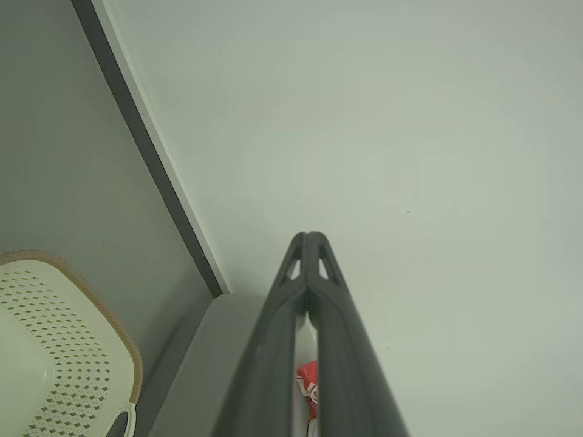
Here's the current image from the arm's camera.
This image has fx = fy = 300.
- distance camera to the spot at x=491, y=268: 70 centimetres.
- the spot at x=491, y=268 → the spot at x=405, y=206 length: 28 centimetres.
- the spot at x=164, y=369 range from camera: 65 centimetres.
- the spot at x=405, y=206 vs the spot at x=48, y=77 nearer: The spot at x=48, y=77.
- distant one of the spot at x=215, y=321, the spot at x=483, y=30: The spot at x=215, y=321.
